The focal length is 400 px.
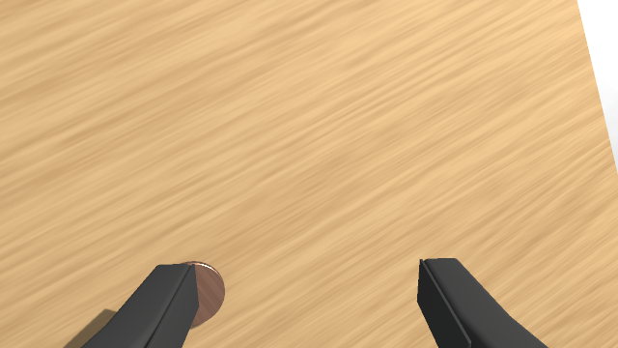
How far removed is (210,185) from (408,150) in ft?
0.214

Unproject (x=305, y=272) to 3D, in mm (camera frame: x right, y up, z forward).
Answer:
(-1, -32, 129)

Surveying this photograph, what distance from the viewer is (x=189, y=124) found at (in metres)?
0.110

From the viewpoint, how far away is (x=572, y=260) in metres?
0.164

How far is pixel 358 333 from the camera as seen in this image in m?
0.139

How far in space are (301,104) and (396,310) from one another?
81 mm

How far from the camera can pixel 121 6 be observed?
0.330 ft

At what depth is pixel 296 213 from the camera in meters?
0.124

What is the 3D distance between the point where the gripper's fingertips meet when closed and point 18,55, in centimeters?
9.1

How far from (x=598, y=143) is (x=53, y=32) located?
0.189m

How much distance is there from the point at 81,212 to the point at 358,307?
0.300 ft

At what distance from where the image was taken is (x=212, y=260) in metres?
0.119

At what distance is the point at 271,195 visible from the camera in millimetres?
121

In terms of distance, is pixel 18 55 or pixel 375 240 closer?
pixel 18 55

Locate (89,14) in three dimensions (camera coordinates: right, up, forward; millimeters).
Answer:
(-55, 40, 99)

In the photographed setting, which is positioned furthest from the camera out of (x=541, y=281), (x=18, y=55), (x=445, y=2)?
(x=541, y=281)

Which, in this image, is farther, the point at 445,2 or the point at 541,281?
the point at 541,281

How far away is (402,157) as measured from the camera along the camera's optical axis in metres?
0.132

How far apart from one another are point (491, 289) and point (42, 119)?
159 millimetres

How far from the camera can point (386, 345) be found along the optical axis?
144 millimetres

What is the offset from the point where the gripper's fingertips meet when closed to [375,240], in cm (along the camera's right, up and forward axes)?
(2.3, 0.6, 3.1)

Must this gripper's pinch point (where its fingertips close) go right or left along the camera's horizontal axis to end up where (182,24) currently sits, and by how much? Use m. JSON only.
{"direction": "left", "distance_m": 0.033}

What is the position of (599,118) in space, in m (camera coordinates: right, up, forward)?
(0.113, 0.022, 0.155)

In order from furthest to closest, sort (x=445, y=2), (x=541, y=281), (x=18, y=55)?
(x=541, y=281) > (x=445, y=2) > (x=18, y=55)
